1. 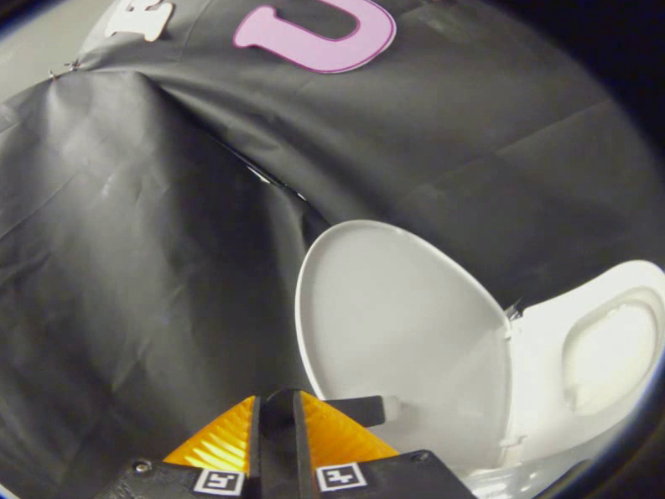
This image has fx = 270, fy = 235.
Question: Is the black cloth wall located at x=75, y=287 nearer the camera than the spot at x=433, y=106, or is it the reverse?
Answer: the black cloth wall located at x=75, y=287

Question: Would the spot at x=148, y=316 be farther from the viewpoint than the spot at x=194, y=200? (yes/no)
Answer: no

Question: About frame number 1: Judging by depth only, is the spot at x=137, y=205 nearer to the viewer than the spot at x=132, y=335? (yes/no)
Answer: no

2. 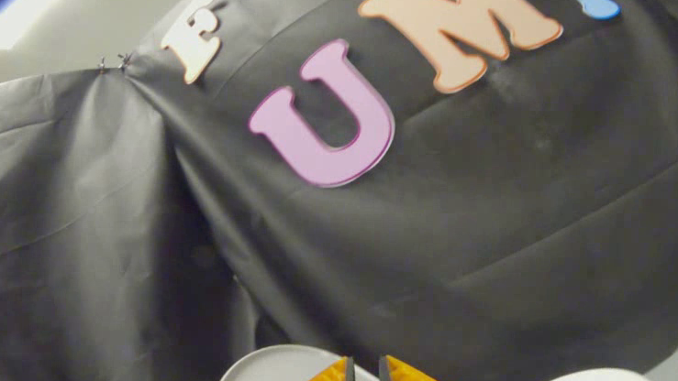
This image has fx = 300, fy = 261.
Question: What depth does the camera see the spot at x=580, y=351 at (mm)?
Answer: around 375 mm

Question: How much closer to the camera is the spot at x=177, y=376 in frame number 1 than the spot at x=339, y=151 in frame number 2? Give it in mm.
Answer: 255 mm

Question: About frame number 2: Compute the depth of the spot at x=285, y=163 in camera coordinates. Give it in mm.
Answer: around 580 mm

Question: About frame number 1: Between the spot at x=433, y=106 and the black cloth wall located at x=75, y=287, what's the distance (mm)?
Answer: around 653 mm

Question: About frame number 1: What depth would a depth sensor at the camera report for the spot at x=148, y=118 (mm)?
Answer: around 393 mm

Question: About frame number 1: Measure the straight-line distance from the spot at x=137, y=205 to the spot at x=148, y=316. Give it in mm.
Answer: around 201 mm

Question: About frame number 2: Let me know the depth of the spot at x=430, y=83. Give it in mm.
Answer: around 465 mm

